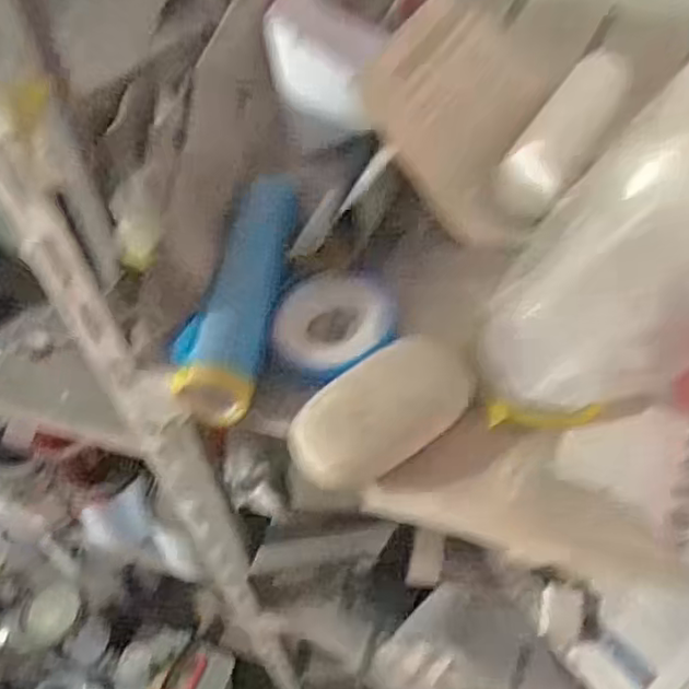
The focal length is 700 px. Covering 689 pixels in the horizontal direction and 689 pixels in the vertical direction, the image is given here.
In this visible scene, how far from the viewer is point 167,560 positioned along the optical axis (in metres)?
0.914

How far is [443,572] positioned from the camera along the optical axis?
70.9 cm

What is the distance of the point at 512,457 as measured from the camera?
0.351 metres

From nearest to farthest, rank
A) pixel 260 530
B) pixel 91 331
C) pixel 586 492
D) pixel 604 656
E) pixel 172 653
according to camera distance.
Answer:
pixel 586 492
pixel 91 331
pixel 604 656
pixel 260 530
pixel 172 653

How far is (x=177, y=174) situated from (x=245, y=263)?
0.213 ft

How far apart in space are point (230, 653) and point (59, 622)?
28.6cm

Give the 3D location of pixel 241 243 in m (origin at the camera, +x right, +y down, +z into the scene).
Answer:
(-0.063, -0.062, 0.425)

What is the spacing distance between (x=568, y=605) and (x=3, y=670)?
111.8cm

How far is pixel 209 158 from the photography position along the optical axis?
440mm

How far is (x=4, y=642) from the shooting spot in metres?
1.271

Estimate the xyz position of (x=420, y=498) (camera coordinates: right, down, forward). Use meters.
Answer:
(0.040, 0.080, 0.363)

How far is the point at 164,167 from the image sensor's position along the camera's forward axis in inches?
16.14

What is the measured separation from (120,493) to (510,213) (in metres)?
0.685

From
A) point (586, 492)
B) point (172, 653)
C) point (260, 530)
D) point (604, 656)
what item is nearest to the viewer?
point (586, 492)

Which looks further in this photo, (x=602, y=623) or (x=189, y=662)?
(x=189, y=662)

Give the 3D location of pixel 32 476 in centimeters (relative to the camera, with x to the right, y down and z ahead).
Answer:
(-40.6, 17.1, 90.7)

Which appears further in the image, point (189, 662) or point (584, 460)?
point (189, 662)

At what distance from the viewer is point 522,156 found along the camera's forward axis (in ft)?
1.369

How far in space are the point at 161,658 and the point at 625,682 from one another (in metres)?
0.787

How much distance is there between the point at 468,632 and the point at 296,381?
438 mm

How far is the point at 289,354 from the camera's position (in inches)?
15.28

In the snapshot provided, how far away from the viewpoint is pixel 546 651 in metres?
0.693
